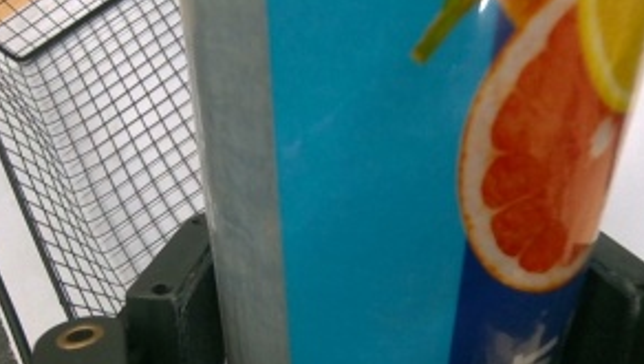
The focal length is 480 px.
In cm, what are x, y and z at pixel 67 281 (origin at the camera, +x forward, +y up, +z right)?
(29.6, -6.2, -15.8)

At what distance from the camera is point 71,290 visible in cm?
29.3

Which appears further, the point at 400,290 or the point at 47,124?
the point at 47,124

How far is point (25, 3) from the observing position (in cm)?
39.8

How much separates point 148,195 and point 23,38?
0.176 metres

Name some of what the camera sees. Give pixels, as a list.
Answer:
- basket mesh (87, 113)
- canister (382, 221)

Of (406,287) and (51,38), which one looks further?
(51,38)

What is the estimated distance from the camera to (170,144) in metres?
0.331

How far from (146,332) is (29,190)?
0.309 meters

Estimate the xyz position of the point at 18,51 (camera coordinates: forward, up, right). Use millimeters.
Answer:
(378, 100, -234)

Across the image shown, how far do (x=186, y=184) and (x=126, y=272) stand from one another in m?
0.068

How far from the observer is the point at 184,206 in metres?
0.312

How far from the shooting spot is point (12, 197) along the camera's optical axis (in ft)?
1.104

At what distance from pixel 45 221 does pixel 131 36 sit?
0.499ft

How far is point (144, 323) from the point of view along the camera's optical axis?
0.067m

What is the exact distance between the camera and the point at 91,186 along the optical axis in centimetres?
32.7

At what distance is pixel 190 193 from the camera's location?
315 mm

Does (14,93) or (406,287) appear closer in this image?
(406,287)
